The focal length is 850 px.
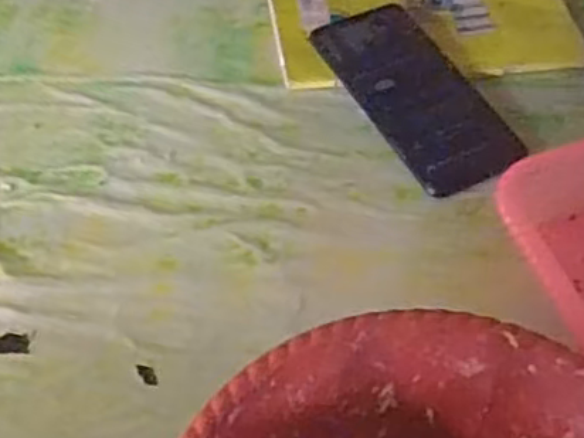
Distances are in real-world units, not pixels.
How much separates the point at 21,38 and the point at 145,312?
0.776 feet

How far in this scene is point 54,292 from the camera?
1.468ft

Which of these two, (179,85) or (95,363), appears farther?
(179,85)

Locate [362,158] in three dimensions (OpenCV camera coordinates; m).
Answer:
(0.043, -0.037, 0.512)

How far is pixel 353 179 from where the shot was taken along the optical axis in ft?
1.646

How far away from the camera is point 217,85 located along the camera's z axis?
55.0cm

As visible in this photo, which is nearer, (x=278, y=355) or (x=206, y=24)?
(x=278, y=355)

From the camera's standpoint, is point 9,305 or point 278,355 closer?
point 278,355

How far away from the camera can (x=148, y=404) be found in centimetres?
41.1

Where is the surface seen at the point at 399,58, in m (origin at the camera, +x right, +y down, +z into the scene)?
(0.070, -0.105, 0.548)

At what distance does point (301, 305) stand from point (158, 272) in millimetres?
78

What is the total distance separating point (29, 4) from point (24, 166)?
0.150 m

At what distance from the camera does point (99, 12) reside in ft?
1.941

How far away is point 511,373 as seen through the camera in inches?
14.34

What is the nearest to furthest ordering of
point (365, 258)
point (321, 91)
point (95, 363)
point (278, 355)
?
point (278, 355), point (95, 363), point (365, 258), point (321, 91)

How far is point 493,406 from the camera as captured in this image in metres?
0.374

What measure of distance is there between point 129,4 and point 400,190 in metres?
0.244

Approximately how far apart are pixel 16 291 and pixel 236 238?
0.118m

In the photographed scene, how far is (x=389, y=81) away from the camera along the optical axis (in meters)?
0.539

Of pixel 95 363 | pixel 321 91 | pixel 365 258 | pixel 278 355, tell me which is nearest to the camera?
pixel 278 355

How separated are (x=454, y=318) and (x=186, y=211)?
7.17 inches

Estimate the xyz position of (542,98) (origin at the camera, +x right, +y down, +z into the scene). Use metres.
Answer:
(0.165, -0.080, 0.551)

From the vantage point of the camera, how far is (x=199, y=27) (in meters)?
0.585
